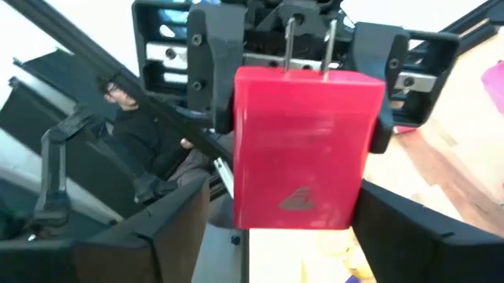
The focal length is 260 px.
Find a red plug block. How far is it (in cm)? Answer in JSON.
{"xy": [307, 112], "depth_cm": 8.0}
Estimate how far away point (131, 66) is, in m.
0.500
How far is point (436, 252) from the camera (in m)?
0.059
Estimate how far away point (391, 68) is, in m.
0.133
